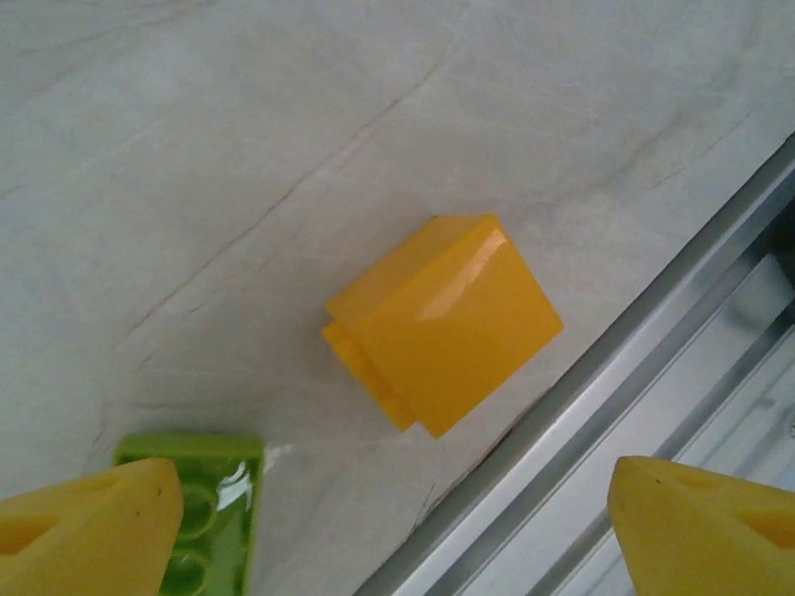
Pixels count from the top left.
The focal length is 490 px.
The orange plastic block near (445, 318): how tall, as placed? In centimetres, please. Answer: 3.2 cm
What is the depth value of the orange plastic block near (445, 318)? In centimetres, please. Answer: 9.9 cm
